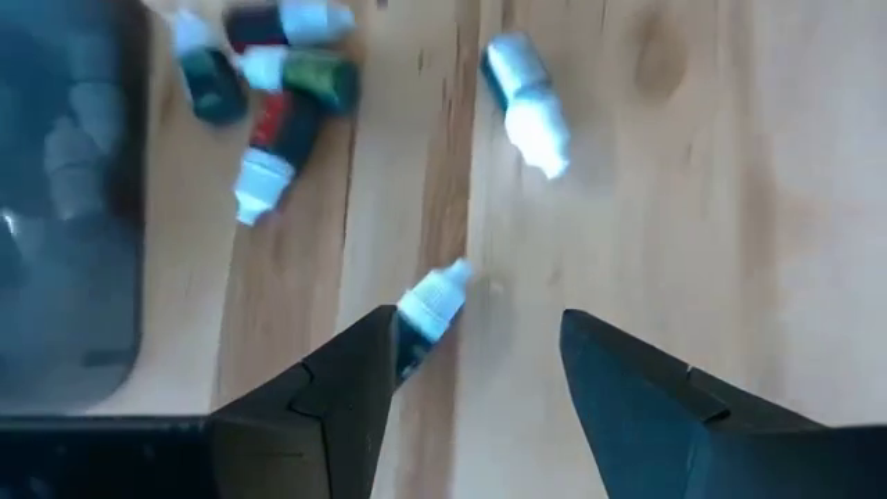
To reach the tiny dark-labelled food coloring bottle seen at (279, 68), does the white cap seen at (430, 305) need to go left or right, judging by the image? Left.
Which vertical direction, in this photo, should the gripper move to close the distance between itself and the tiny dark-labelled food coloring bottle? Up.
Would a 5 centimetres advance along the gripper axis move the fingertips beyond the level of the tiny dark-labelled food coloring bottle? No.
